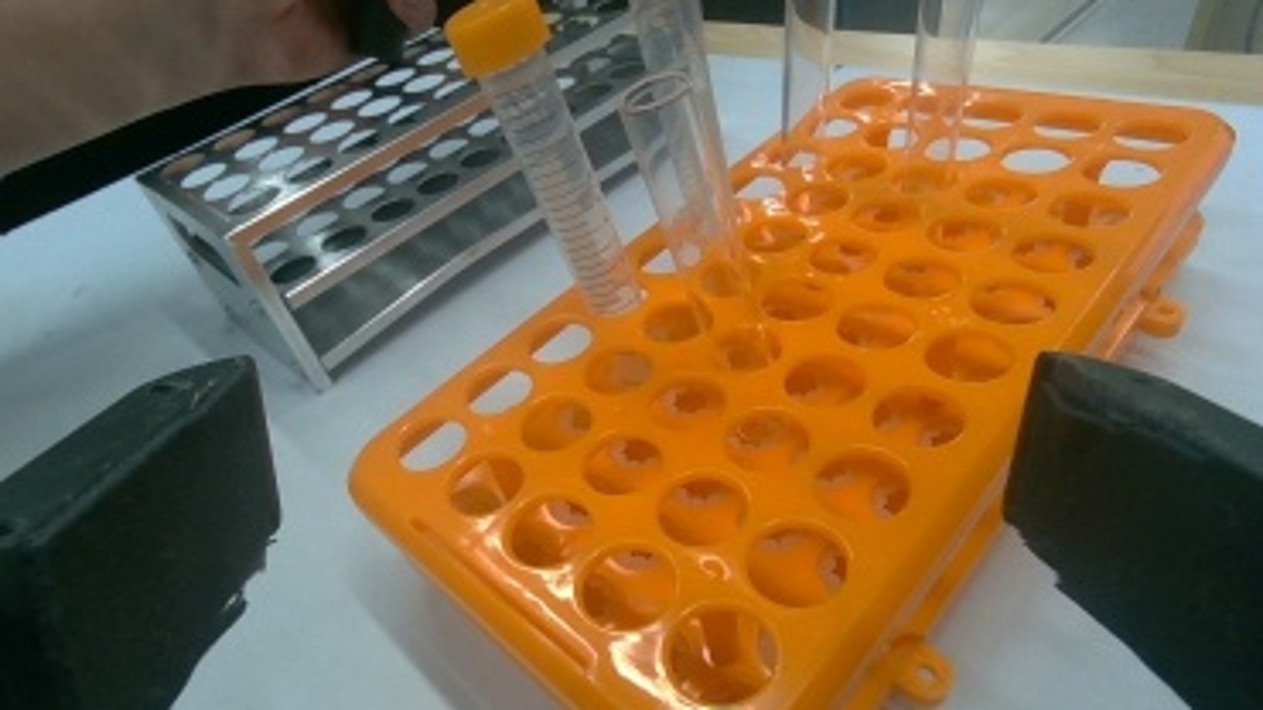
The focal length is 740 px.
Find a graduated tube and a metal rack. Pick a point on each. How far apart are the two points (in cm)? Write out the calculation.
Graduated tube: pixel (947, 63), depth: about 19.2 cm
Metal rack: pixel (343, 179), depth: about 26.4 cm
Difference across the image: about 18.1 cm
Depth difference = 26.4 - 19.2 = 7.2 cm
Total distance = sqrt(difference across the image^2 + depth difference^2) = sqrt(18.1^2 + 7.2^2) = 19.5 cm
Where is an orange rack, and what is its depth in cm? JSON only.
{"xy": [704, 523], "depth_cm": 15.4}
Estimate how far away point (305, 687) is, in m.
0.20
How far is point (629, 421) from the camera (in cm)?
17.4
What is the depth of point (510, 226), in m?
0.33
